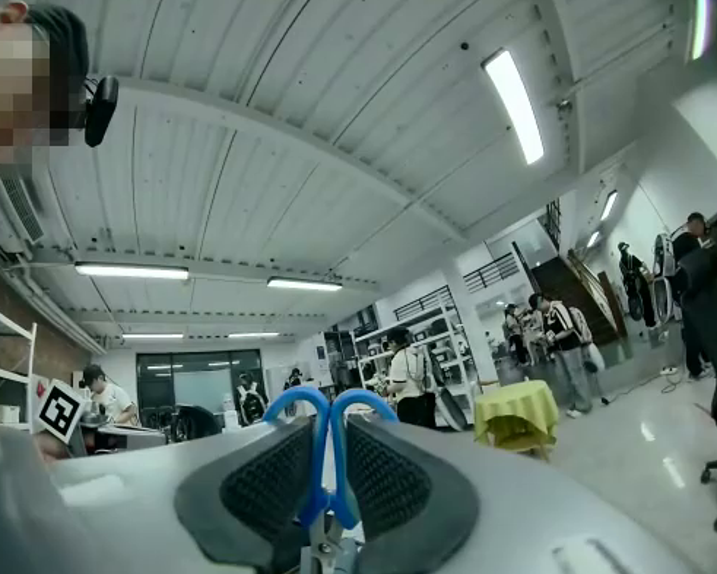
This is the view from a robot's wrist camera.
[INFO] range delta the spot at pixel x=508, y=173 minus the spot at pixel x=161, y=190 (m): 1.00
[INFO] the spot at pixel x=402, y=111 depth estimate (m): 1.55
[INFO] distance between the spot at pixel x=508, y=173 and the spot at pixel x=161, y=190 (m): 3.75
[INFO] the spot at pixel x=386, y=212 range from camera (m): 2.67
